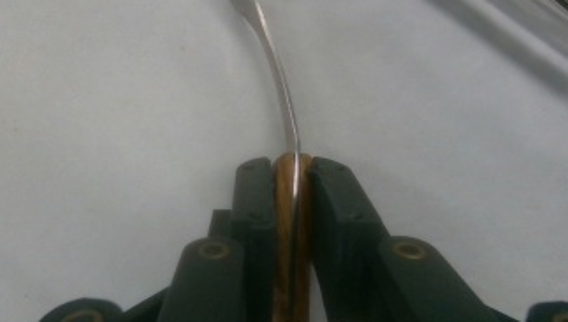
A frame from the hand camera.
Query: Give an estimate of the distance between the fork at <287, 106> and point <123, 78>.
A. 9.9cm B. 5.2cm C. 1.5cm D. 2.8cm
Result: B
Query: Compute the depth of the fork at <287, 106> in camera coordinates.
A. 11.8cm B. 8.3cm C. 16.8cm
Result: A
Query: How far back from the lens is point <87, 175>?
A. 24.6cm B. 11.2cm C. 53.7cm
Result: B
Query: Which is closer to the camera if you compare point <257, 301> and point <123, 78>?
A. point <257, 301> B. point <123, 78>
Result: A
Query: Determine whether point <343, 212> is located at a distance greater than 3.8cm from the camera.
A. No B. Yes
Result: B
Query: Find the distance between point <371, 64> and the camera.
A. 54.5cm B. 25.9cm C. 12.3cm
Result: C
Query: Where along the depth axis is point <454, 138>, counting from the camera?
A. 24.1cm B. 12.1cm C. 6.0cm
Result: B
